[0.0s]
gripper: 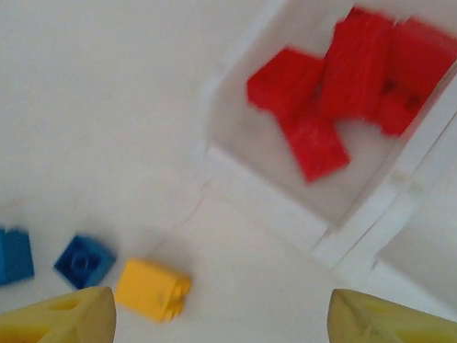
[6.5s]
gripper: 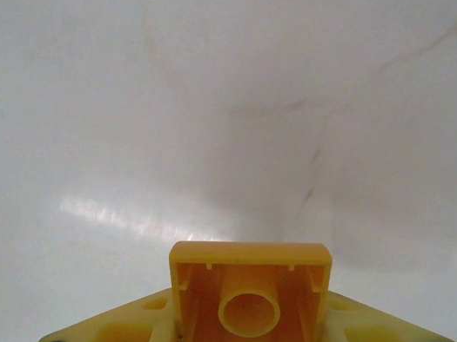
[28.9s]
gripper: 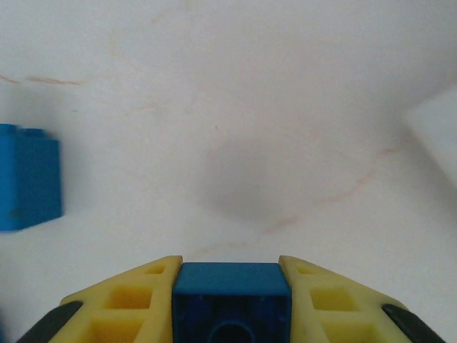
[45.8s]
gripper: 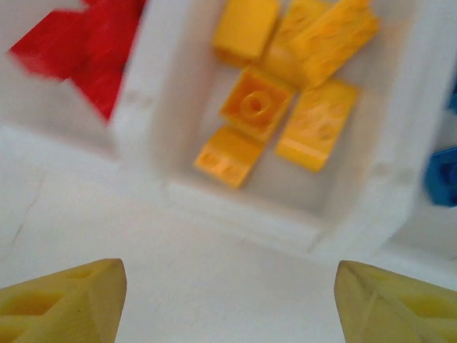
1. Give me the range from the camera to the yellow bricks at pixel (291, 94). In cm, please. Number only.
17.0
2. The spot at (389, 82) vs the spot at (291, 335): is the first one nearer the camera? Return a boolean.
true
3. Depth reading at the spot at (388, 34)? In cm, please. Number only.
17.2
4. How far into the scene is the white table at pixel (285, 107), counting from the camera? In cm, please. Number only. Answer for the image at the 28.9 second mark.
13.5
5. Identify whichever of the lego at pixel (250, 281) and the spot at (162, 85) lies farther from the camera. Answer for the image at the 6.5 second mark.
spot at (162, 85)
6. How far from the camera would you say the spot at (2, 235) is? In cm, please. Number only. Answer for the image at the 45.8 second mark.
24.6
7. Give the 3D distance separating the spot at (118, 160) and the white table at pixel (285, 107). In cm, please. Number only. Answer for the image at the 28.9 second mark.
8.5
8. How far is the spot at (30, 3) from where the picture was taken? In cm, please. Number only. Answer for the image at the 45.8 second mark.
19.6
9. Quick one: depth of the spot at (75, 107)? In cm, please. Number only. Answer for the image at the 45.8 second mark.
23.7
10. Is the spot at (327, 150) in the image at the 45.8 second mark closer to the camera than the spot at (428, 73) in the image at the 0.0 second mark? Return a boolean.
true
